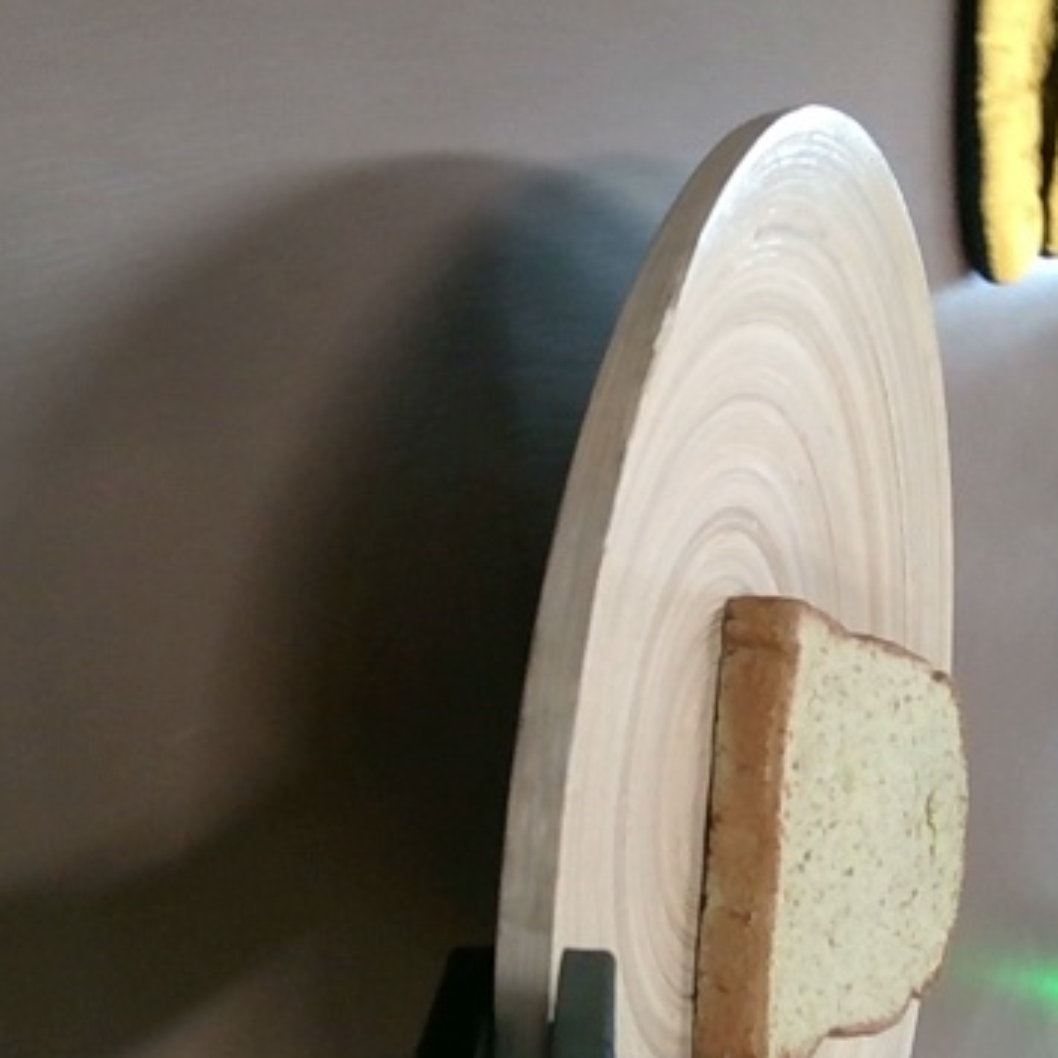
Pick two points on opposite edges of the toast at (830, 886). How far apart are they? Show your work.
True size ≈ 10.2 cm
Endpoints: (817, 1050), (850, 634)
Size in the image = √((850 − 817)² + (1050 − 634)²) = 417 px
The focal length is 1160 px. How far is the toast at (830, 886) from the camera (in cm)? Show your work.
Distance from the camera = focal length × true size ÷ size in the image = 1160 × 10.2 ÷ 417 = 28.4 cm
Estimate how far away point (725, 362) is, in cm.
24.8
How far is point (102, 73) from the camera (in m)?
0.163
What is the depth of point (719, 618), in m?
0.268
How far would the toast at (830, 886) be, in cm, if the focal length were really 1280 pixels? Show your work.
Distance from the camera = focal length × true size ÷ size in the image = 1280 × 10.2 ÷ 417 = 31.3 cm
